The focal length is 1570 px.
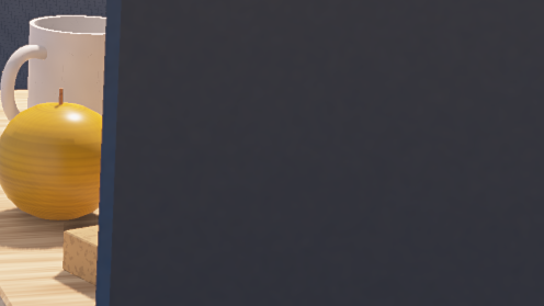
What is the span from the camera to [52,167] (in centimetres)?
94.4

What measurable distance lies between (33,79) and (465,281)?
0.56m

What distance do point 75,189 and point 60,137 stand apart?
32mm

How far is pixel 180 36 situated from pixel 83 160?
0.37m

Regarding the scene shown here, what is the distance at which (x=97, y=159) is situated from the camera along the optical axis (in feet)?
3.13

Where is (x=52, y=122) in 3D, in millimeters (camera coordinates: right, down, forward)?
(-133, -19, 953)

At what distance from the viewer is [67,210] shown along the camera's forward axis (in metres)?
0.96

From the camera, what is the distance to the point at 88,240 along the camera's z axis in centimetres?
86.8

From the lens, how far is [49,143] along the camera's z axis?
946 mm

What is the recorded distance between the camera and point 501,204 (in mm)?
658

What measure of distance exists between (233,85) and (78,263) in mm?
304

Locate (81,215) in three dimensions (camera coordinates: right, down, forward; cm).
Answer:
(-11.8, 3.9, 97.4)

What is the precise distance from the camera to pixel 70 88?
112.9 centimetres

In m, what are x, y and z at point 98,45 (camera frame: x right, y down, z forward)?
(-0.124, -0.077, 1.124)

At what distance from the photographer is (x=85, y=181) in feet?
3.12

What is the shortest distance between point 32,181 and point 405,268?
1.183ft

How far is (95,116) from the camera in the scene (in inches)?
38.28
